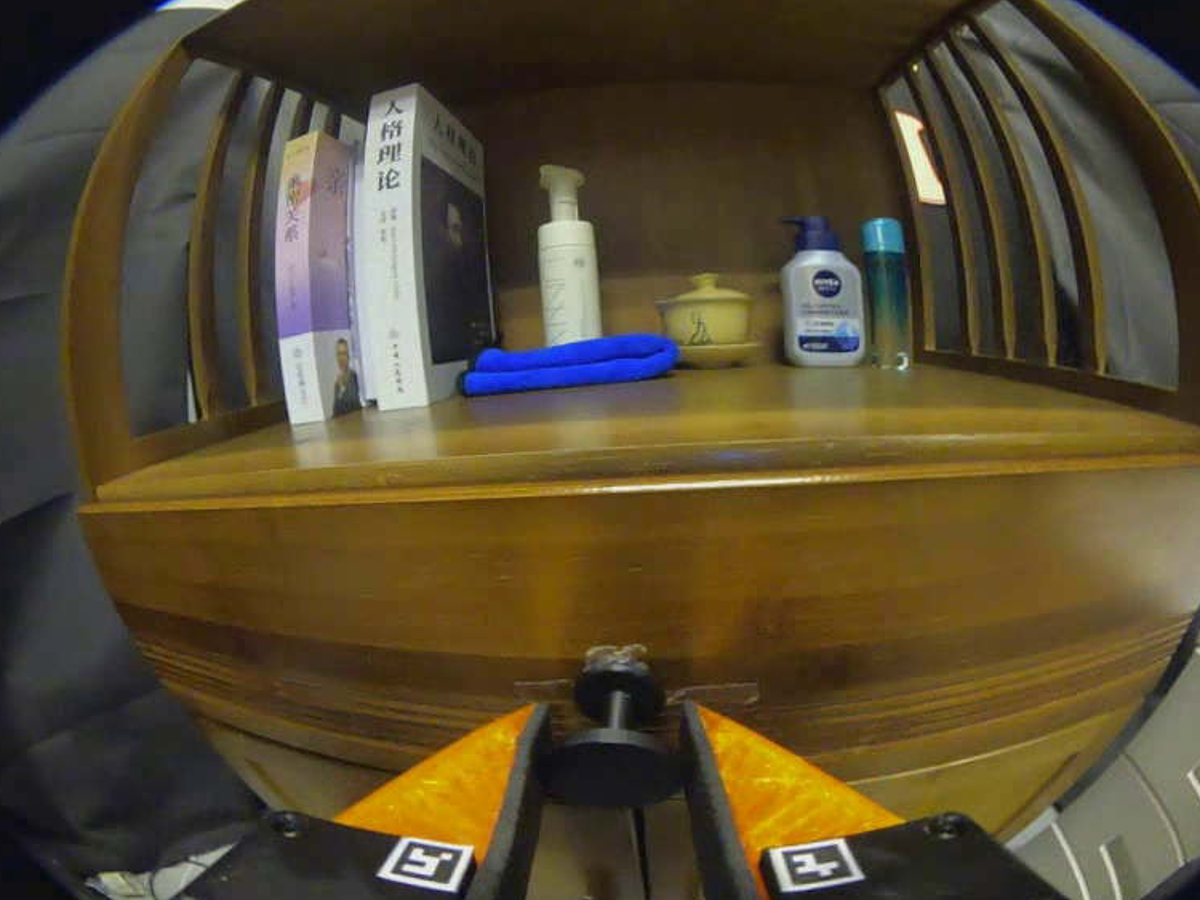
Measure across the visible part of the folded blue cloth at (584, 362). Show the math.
Real size ~ 13.2 cm
Edge pixels: (466, 374), (678, 353)
Apparent size = sqrt((678 - 466)**2 + (374 - 353)**2) = 213 px
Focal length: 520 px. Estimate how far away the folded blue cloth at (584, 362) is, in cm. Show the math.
Distance = focal length * real size / apparent size = 520 * 13.2 / 213 = 32.2 cm
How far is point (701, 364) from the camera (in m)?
0.370
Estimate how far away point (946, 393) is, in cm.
22.3
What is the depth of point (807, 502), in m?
0.134
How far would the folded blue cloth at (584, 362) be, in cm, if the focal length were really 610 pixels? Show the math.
Distance = focal length * real size / apparent size = 610 * 13.2 / 213 = 37.8 cm
